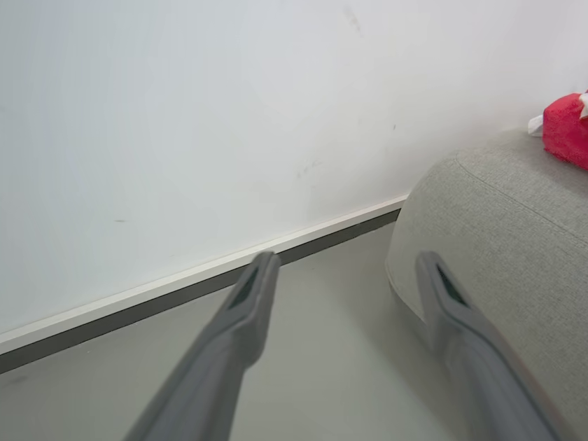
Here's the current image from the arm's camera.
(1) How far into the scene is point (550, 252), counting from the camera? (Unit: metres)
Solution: 0.307 m
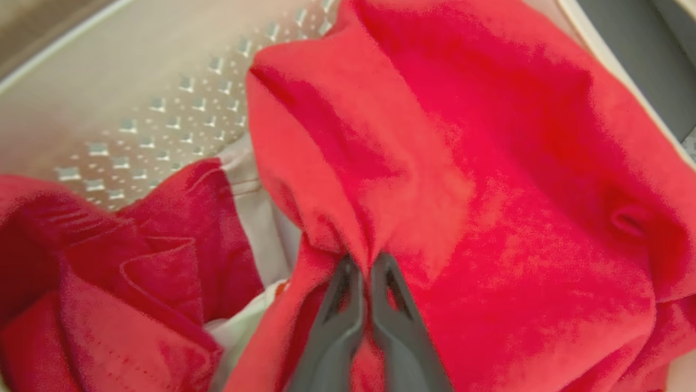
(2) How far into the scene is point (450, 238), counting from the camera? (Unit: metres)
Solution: 0.121 m
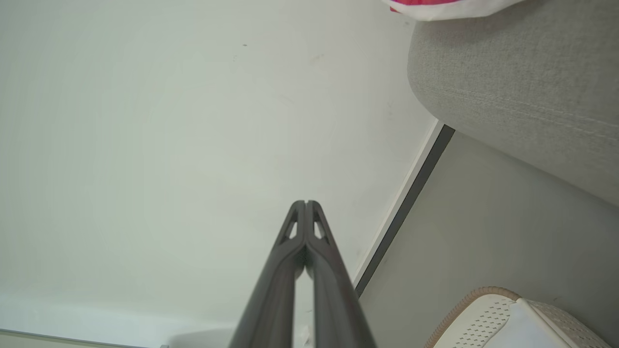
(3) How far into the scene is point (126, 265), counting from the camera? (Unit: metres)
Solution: 0.790 m
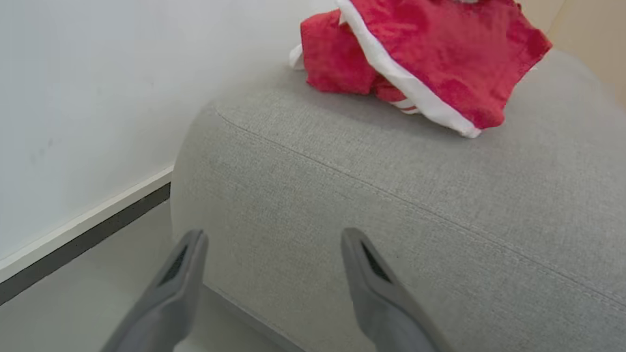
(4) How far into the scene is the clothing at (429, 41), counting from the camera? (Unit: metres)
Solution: 0.313 m
